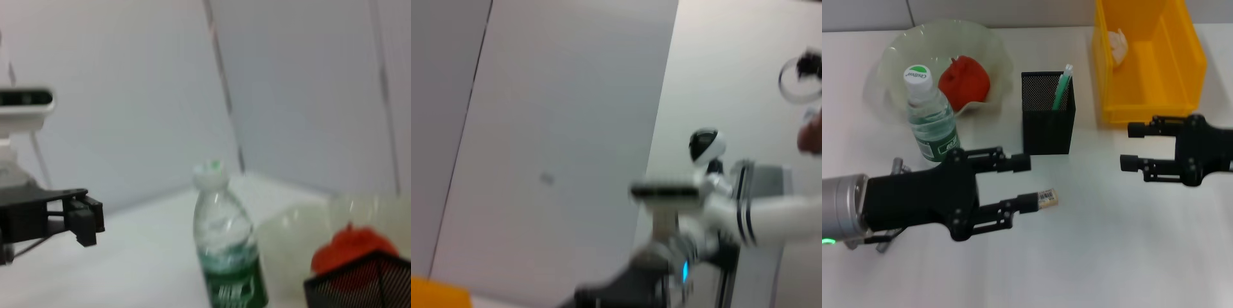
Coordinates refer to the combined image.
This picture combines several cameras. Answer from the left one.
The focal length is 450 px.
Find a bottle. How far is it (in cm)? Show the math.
Location: (228, 277)
Edges: (197, 258), (257, 245)
Size in the image = √((257 - 197)² + (258 - 245)²) = 61 px
True size ≈ 5.9 cm
Depth = focal length × true size / size in the image = 450 × 5.9 / 61 = 43.5 cm
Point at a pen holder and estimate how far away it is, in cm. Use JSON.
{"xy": [366, 300], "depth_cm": 34.6}
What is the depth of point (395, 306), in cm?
34.0
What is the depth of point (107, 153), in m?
0.899
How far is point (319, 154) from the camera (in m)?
0.763
